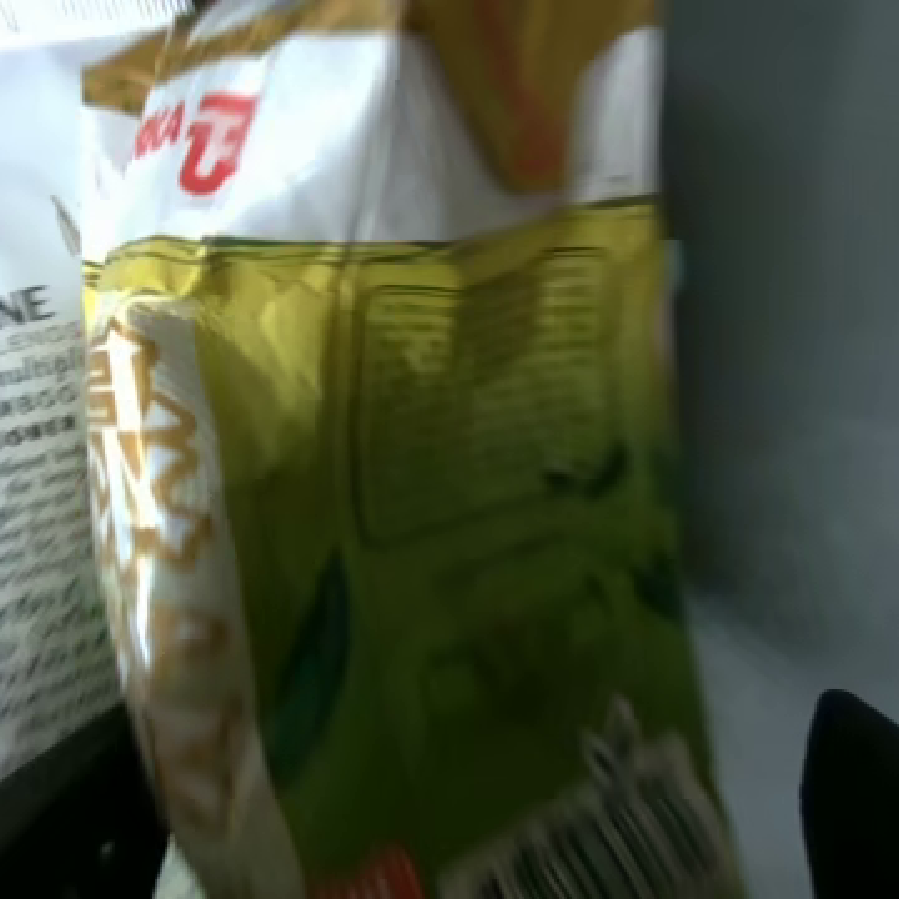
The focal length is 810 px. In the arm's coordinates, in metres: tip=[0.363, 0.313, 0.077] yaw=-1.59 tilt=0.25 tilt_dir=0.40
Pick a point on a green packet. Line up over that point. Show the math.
Green packet: pixel (433, 663)
Spot straight below the gripper: (470, 738)
Gap right in the image ≈ -0.002 m
Gap up in the image ≈ 0.017 m
Image right, in the arm's axes = (cos(yaw), sin(yaw)) = (cos(-1.59), sin(-1.59)) = (-0.019, -1.000)
Image up, in the arm's axes = (-sin(yaw), cos(yaw)) = (1.000, -0.019)
Move = gap right · image right + gap up · image up = -0.002 · (-0.019, -1.000) + 0.017 · (1.000, -0.019) = (0.017, 0.002) m
Goal = tip + move = (0.363, 0.313) + (0.017, 0.002) = (0.380, 0.315) m
Length of the move = √(0.017² + 0.002²) = 0.017 m
Lined up before moving (within 0.02 m)? 0.017 < 0.02, so yes
